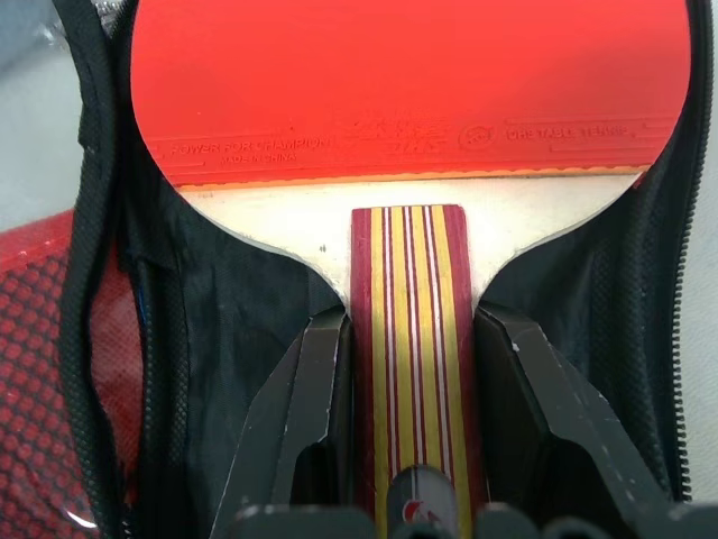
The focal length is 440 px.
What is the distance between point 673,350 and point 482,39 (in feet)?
0.278

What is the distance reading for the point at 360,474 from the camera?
0.257ft

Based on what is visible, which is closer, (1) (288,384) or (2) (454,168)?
(1) (288,384)

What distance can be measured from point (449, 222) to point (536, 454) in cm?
4.9

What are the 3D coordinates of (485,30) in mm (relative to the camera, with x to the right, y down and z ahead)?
(31, -57, 104)

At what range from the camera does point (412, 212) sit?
9.6cm

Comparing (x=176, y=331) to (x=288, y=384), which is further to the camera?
(x=176, y=331)

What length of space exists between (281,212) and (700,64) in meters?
0.107

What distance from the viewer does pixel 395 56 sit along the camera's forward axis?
0.347 feet

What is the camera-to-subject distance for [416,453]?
7.8cm

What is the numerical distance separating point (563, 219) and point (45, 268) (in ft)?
0.422

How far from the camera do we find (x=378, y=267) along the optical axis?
0.296 feet

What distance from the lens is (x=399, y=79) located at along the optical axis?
106mm

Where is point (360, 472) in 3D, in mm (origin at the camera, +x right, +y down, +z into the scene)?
(1, 36, 78)

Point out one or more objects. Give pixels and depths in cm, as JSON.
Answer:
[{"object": "paddle", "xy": [410, 101], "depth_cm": 10.5}]

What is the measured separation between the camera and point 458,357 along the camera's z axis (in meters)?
0.083

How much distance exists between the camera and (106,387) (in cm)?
11.2
